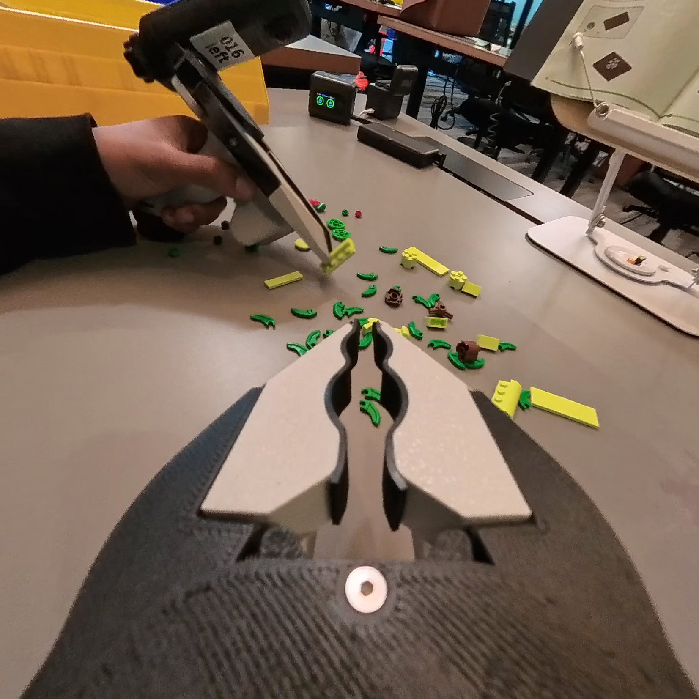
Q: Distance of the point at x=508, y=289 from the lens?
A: 336 mm, roughly.
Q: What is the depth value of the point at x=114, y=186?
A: The depth is 249 mm.
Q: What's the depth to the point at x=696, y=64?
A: 278 mm.
